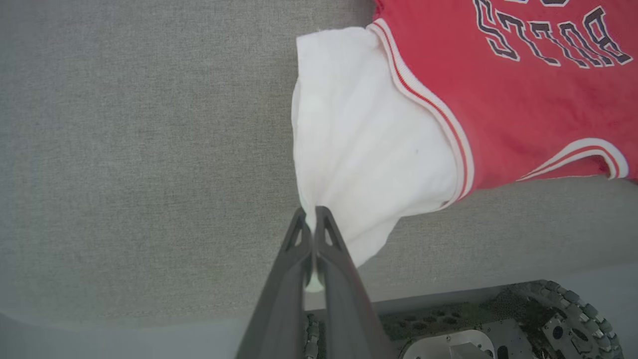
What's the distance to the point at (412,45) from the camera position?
approx. 166 millimetres
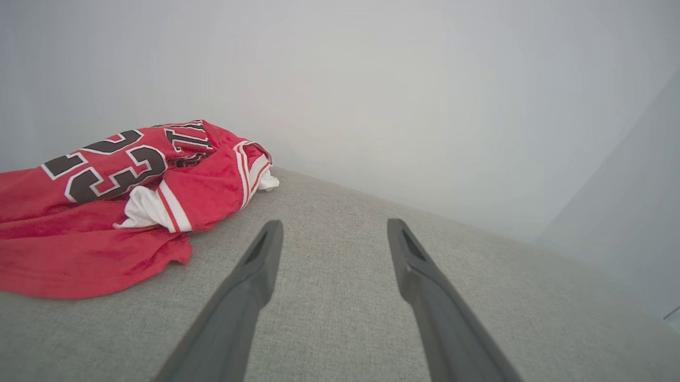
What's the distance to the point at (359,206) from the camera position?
approx. 417 millimetres
